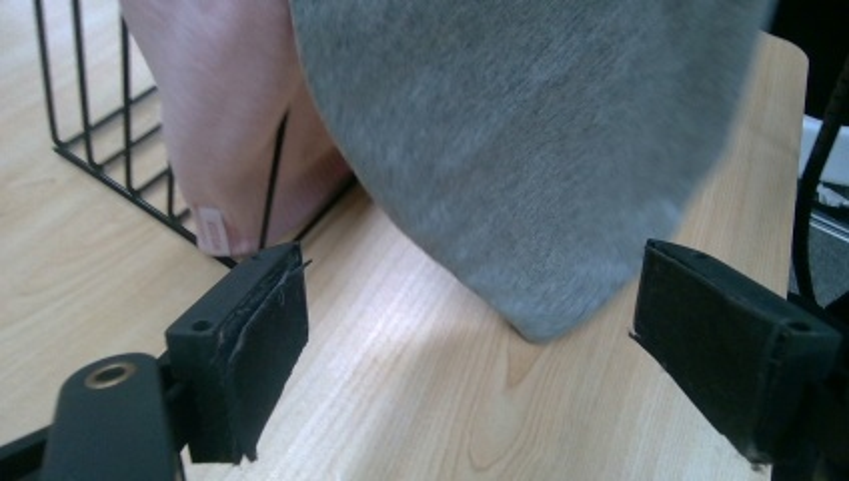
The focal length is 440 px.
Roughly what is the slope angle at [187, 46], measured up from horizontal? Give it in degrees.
63
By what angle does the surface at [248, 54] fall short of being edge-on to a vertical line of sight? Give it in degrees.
12
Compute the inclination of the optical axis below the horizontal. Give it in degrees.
58
